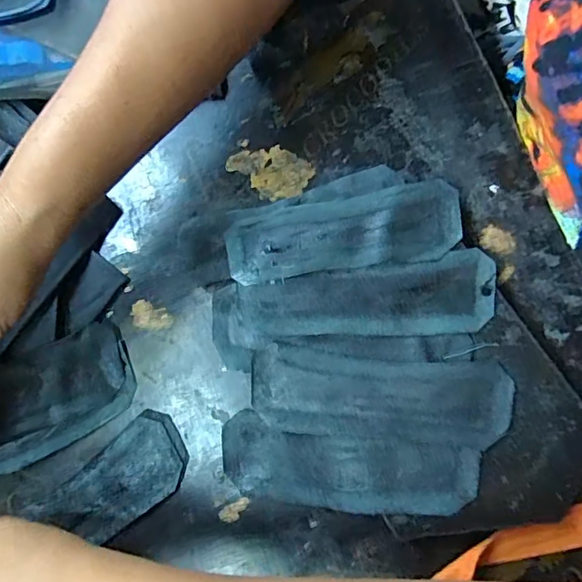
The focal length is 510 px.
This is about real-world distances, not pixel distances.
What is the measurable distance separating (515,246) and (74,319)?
29.8cm

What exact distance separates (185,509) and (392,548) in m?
0.13

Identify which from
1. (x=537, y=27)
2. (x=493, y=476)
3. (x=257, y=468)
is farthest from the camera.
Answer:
(x=257, y=468)

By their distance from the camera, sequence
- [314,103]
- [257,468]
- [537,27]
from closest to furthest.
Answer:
1. [537,27]
2. [257,468]
3. [314,103]

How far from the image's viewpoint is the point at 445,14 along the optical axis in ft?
1.19

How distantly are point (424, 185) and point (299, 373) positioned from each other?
0.14 meters

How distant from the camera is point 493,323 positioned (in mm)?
299

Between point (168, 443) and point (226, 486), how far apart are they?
0.154 ft

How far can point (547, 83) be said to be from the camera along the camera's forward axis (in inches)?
9.70

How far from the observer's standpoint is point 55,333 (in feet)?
1.10

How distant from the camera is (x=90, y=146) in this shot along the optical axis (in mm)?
252

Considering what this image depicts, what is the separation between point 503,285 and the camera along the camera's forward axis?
12.72 inches

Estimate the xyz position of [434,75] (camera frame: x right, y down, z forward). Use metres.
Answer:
(0.100, -0.150, 0.353)

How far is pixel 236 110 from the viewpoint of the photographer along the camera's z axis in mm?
367

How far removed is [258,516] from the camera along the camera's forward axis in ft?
1.04

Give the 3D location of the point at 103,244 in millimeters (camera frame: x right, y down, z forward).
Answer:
(-133, -33, 359)

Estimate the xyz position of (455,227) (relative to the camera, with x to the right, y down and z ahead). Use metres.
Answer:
(0.100, -0.039, 0.309)

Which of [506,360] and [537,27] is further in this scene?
[506,360]

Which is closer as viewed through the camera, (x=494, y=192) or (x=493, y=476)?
(x=493, y=476)

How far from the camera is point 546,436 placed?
28.7 centimetres

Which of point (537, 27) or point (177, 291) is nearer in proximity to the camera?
point (537, 27)

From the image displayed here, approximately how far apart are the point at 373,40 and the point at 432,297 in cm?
19.5

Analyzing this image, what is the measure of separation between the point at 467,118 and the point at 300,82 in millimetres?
120
